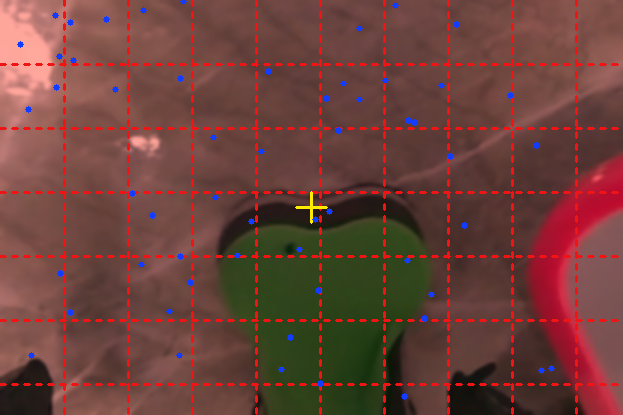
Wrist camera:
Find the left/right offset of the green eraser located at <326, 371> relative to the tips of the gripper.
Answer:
1.5 cm to the right
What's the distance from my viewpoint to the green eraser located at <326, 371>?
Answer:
13.7 cm
